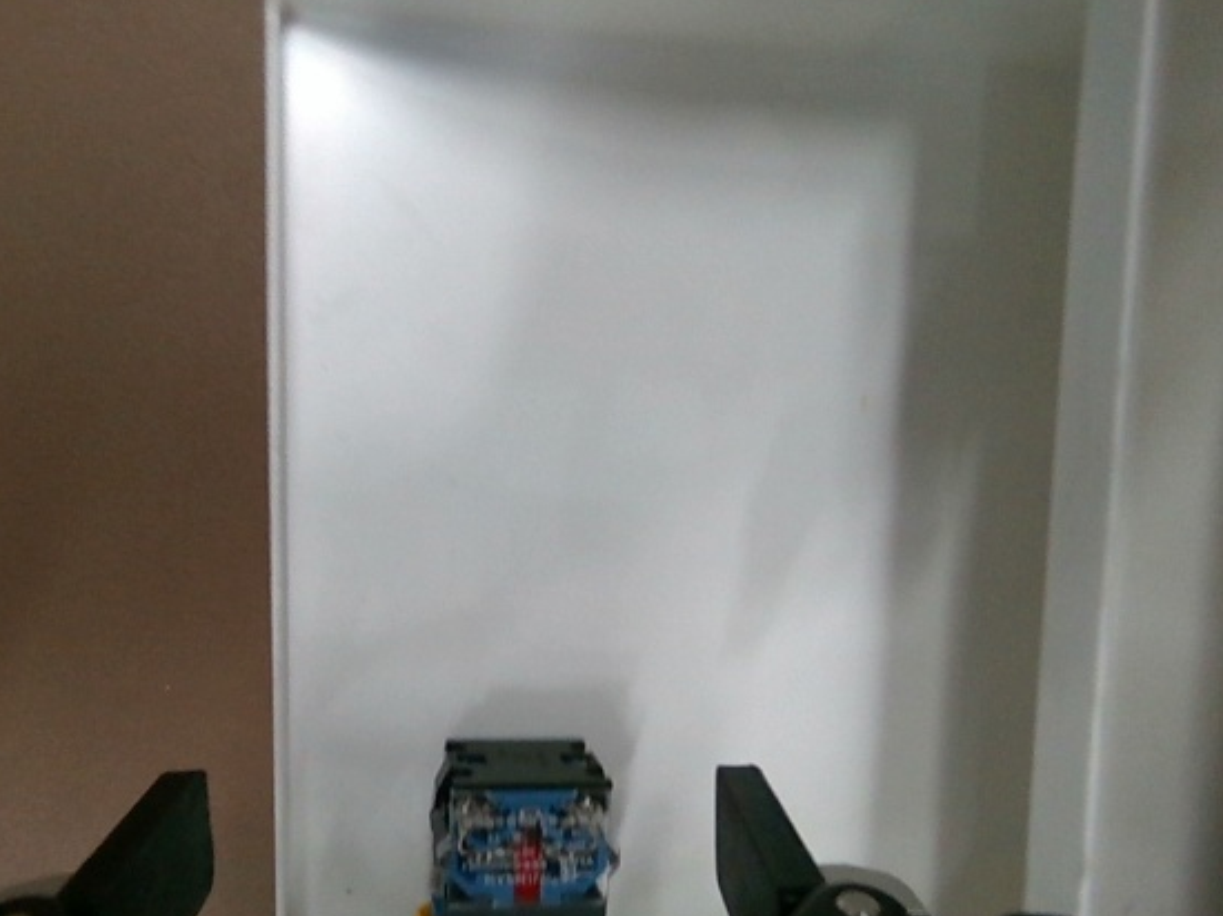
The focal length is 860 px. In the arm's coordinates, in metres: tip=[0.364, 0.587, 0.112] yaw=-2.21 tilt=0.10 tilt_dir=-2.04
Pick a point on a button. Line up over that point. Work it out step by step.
Button: at (519, 850)
Going straight down, the gripper lands at: (454, 705)
Gap right in the picture ≈ 0.012 m
Gap up in the picture ≈ -0.023 m
Picture right, in the arm's axes = (cos(yaw), sin(yaw)) = (cos(-2.21), sin(-2.21)) = (-0.597, -0.803)
Picture up, in the arm's axes = (-sin(yaw), cos(yaw)) = (0.803, -0.597)
Move = gap right · picture right + gap up · picture up = 0.012 · (-0.597, -0.803) + (-0.023) · (0.803, -0.597) = (-0.026, 0.004) m
Target = tip + move = (0.364, 0.587) + (-0.026, 0.004) = (0.338, 0.591) m
Distance to move = √((-0.026)² + 0.004²) = 0.026 m
Already lined up (within 0.02 m)? 0.026 ≥ 0.02, so no
